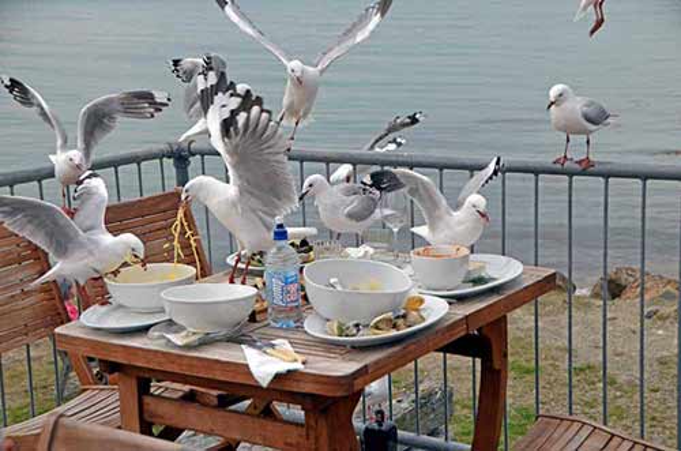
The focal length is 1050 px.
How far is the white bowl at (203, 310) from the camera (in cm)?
244.9
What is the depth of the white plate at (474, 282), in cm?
290.4
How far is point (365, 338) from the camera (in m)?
2.447
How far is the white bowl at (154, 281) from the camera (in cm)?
269.1
